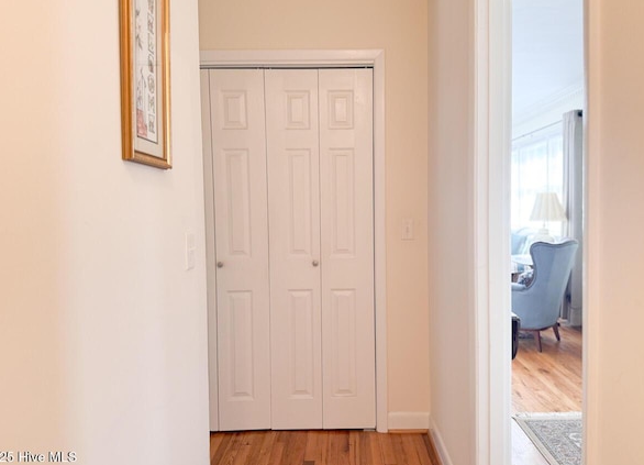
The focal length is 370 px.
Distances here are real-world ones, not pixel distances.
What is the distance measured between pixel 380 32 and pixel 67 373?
2.19 meters

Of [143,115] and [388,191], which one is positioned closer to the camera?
[143,115]

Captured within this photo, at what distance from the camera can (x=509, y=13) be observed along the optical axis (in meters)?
1.33

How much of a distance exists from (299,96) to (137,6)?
1.33 metres

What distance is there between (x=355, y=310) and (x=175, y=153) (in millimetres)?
1460

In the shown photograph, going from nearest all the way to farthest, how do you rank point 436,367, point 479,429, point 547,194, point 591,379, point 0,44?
point 0,44 → point 591,379 → point 479,429 → point 436,367 → point 547,194

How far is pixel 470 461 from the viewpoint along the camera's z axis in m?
1.46

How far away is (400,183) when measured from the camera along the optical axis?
2.18 m

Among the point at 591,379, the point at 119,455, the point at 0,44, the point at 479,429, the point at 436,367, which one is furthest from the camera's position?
the point at 436,367

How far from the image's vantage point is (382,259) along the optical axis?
7.18ft

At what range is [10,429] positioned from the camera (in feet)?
1.93

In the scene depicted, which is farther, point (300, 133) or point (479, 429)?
point (300, 133)

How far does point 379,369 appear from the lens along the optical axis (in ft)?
7.28

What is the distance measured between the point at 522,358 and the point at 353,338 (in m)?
1.97

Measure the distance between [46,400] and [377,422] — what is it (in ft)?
6.44

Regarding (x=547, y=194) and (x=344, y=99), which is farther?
(x=547, y=194)

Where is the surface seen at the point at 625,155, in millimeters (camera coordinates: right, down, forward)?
(534, -136, 645)

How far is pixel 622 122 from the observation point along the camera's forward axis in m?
0.65

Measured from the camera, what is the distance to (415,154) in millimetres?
2171

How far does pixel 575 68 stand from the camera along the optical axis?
3557mm

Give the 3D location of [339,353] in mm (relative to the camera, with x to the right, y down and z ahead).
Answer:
(104, 734, 2253)

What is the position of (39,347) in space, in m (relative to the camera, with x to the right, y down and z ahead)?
(-0.49, 0.20, 0.64)

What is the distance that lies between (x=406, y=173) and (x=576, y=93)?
10.7 ft
